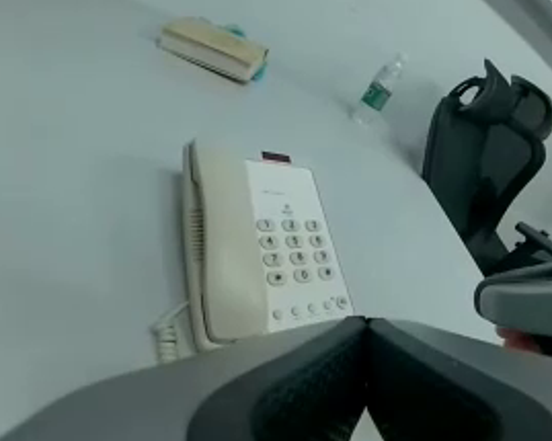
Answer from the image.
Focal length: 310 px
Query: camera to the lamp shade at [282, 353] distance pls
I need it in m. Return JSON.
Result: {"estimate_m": null}
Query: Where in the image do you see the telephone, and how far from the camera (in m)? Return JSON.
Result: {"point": [257, 247], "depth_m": 0.282}
